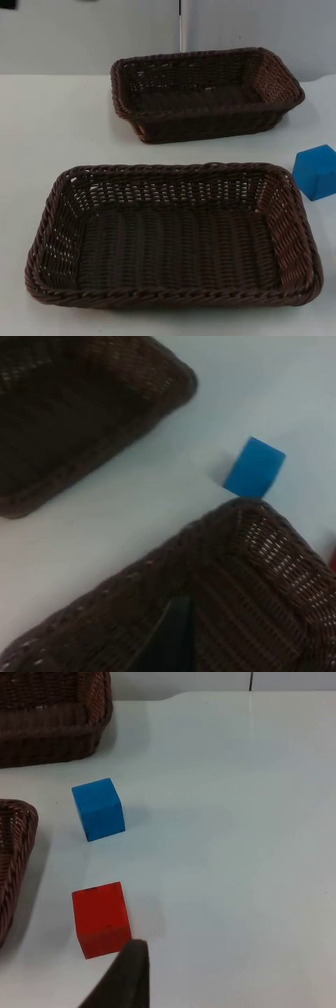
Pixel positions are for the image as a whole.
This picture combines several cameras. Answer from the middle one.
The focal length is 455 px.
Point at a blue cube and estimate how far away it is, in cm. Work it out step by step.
Pixel: (255, 467)
Endpoints: (235, 461), (274, 481)
Size in the image = √((274 − 235)² + (481 − 461)²) = 44 px
Actual size ≈ 4.8 cm
Distance from the camera = focal length × actual size / size in the image = 455 × 4.8 / 44 = 49.6 cm
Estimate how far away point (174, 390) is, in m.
0.535
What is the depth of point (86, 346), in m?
0.576
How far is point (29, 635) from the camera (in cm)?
34.4
